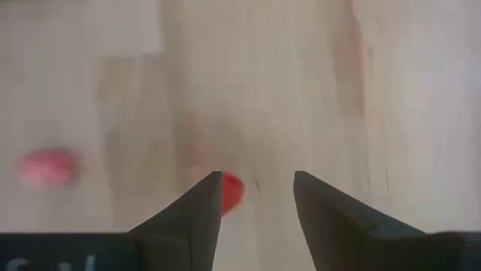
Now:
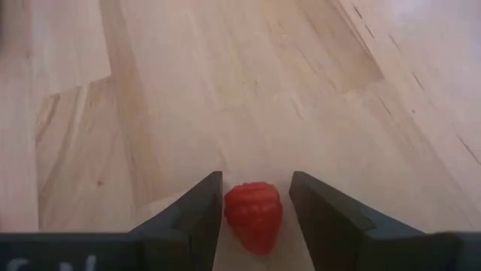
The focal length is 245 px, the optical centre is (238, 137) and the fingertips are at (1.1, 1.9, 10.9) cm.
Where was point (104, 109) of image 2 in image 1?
[156, 84]
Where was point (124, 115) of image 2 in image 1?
[173, 94]
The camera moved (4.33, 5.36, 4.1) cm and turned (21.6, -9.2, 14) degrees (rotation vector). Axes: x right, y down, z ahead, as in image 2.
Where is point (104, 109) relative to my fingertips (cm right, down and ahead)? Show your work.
Match in image 1: (156, 84)
Lens distortion: small
Without the rotation = (156, 84) rotated by (-21.6, 9.2, -14) degrees = (199, 193)
Shift in x = 199 - 104 = 95 px
Pixels from centre = 199 - 238 = -39 px
Depth = (focal length * move right - pixels from centre * move ahead) / shift = (245 * 4.33 - (-39) * 4.1) / 95 = (1060.85 - (-159.9)) / 95 = 1220.75 / 95 = 12.8 cm
Right of the camera = (x - centre x) * depth / focal length = (104 - 238) * 12.8 / 245 = -7.0 cm
Down from the camera = (y - centre y) * depth / focal length = (109 - 137) * 12.8 / 245 = -1.5 cm
From the fingertips = (right, down, depth) - fingertips = (-7.0, -1.5, 12.8) - (1.1, 1.9, 10.9) = (-8.1, -3.4, 1.9) cm
Between the fingers? no
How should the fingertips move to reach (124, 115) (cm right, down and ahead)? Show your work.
Match in image 1: (173, 94)
Lens distortion: small
Without the rotation = (173, 94) rotated by (-21.6, 9.2, -14) degrees = (216, 199)
Shift in x = 216 - 124 = 92 px
Pixels from centre = 216 - 238 = -22 px
Depth = (focal length * move right - pixels from centre * move ahead) / shift = (245 * 4.33 - (-22) * 4.1) / 92 = (1060.85 - (-90.2)) / 92 = 1151.05 / 92 = 12.5 cm
Right of the camera = (x - centre x) * depth / focal length = (124 - 238) * 12.5 / 245 = -5.8 cm
Down from the camera = (y - centre y) * depth / focal length = (115 - 137) * 12.5 / 245 = -1.1 cm
From the fingertips = (right, down, depth) - fingertips = (-5.8, -1.1, 12.5) - (1.1, 1.9, 10.9) = (-6.9, -3.0, 1.6) cm
Between the fingers? no
